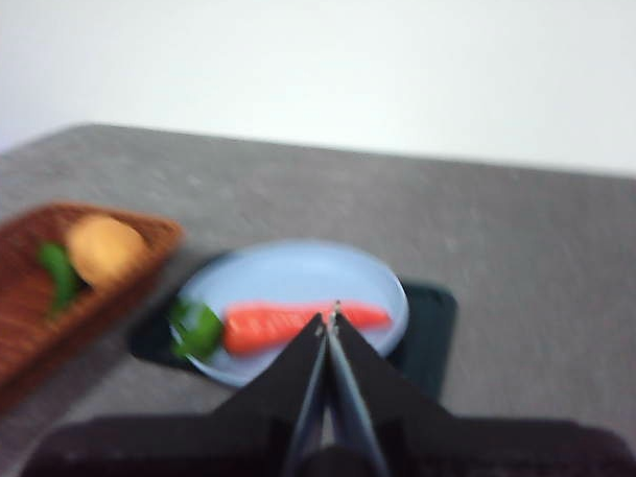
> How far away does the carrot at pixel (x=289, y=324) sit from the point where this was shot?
0.384 m
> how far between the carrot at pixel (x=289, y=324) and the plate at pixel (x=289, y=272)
0.103 m
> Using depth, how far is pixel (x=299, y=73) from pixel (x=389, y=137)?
0.185 m
